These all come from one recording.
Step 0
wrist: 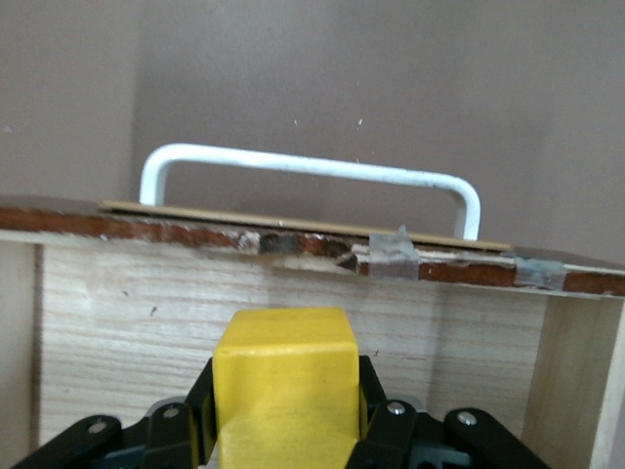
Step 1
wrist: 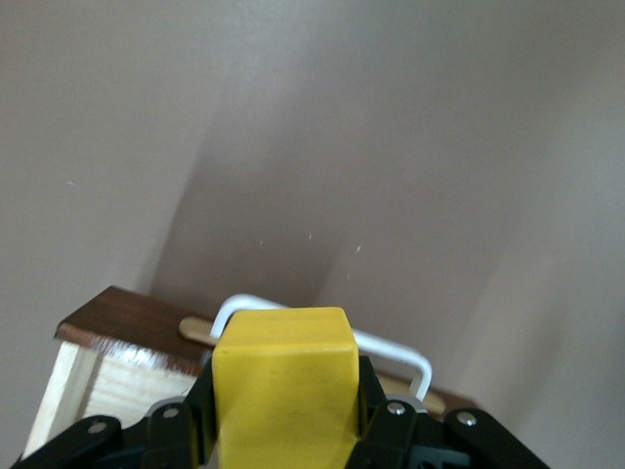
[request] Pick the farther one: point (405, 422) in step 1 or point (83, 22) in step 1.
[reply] Farther: point (83, 22) in step 1
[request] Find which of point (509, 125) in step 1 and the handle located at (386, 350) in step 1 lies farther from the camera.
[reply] Point (509, 125) in step 1 is the more distant one.
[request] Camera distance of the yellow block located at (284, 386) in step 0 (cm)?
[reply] The yellow block located at (284, 386) in step 0 sits about 12.7 cm away.
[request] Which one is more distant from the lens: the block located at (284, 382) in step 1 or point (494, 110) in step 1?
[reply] Point (494, 110) in step 1 is farther.
